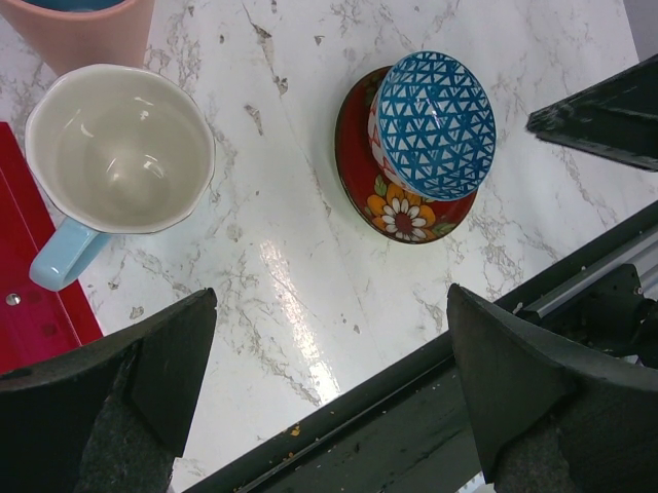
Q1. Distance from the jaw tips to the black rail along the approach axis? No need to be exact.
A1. 42 mm.

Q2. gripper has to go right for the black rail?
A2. Yes.

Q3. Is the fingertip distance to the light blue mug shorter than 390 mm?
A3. Yes.

